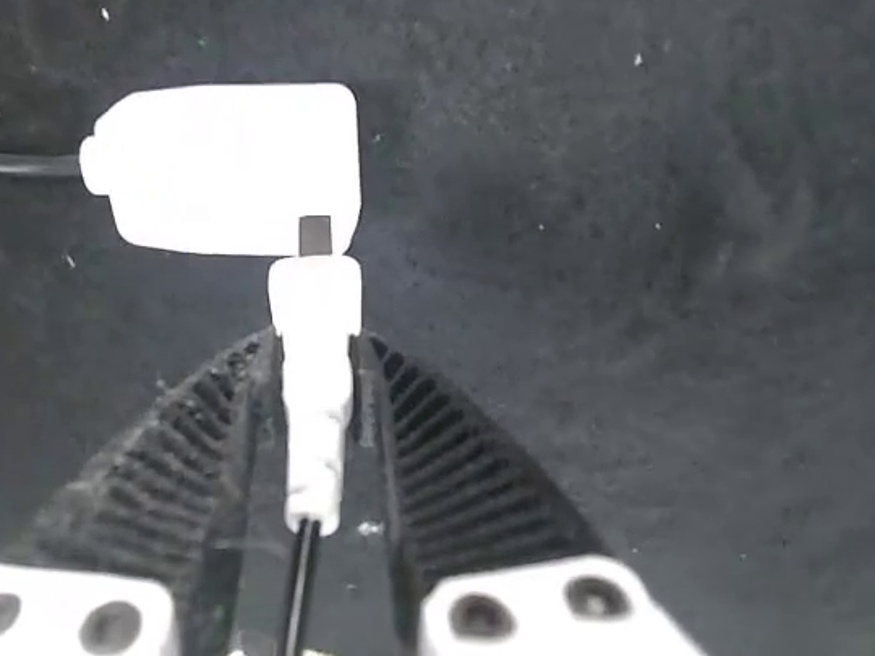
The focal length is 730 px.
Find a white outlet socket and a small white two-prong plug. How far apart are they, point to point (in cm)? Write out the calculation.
White outlet socket: pixel (230, 169), depth ≈ 13.9 cm
Small white two-prong plug: pixel (316, 365), depth ≈ 12.1 cm
Gap across the image ≈ 3.9 cm
Depth gap = 13.9 - 12.1 = 1.8 cm
Distance = √(gap across the image² + depth gap²) = √(3.9² + 1.8²) = 4.3 cm
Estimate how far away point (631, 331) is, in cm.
17.5
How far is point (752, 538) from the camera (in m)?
0.209
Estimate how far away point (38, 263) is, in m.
0.174
